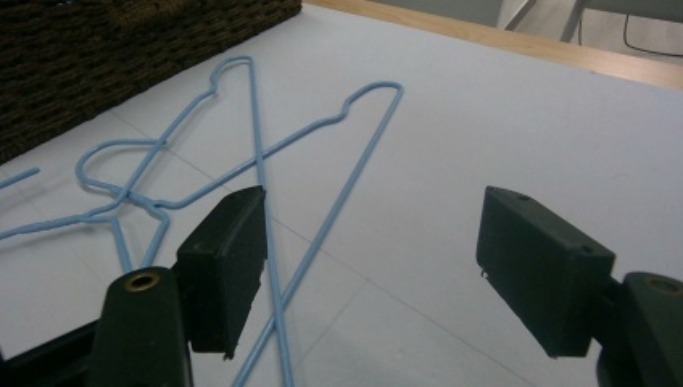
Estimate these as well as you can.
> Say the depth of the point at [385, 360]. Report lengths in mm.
Around 164 millimeters.
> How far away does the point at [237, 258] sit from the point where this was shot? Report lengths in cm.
Looks like 7.5 centimeters.
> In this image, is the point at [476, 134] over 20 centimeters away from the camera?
Yes.
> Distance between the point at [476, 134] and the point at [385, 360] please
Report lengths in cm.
18.4 centimeters
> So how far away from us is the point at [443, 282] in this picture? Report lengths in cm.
Looks like 18.9 centimeters.
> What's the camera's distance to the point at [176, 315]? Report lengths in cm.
5.7 centimeters from the camera.
